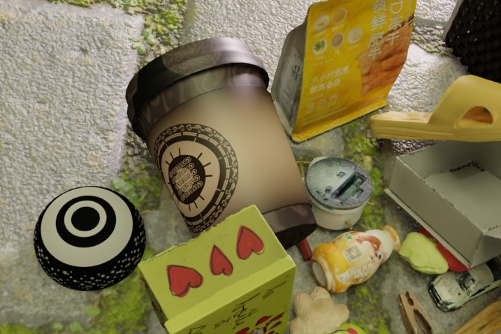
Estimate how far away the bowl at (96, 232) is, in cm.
71.2
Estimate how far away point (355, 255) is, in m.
0.738
